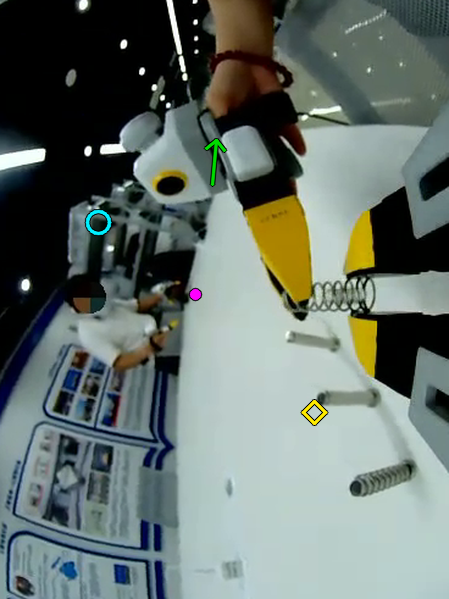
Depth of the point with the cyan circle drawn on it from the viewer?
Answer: roughly 233.2 cm
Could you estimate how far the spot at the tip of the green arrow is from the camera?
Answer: roughly 13.8 cm
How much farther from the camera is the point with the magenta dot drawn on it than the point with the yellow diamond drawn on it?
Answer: roughly 113.2 cm
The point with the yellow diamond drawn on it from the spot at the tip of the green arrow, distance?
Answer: roughly 27.2 cm
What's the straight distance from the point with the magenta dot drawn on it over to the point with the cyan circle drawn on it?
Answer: roughly 165.9 cm
